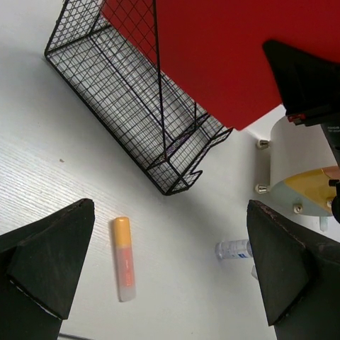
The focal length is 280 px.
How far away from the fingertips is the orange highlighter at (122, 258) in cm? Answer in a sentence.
The orange highlighter at (122, 258) lies roughly 28.5cm from the fingertips.
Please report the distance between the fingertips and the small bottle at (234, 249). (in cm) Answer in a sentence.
From the end effector fingertips to the small bottle at (234, 249) it is 38.0cm.
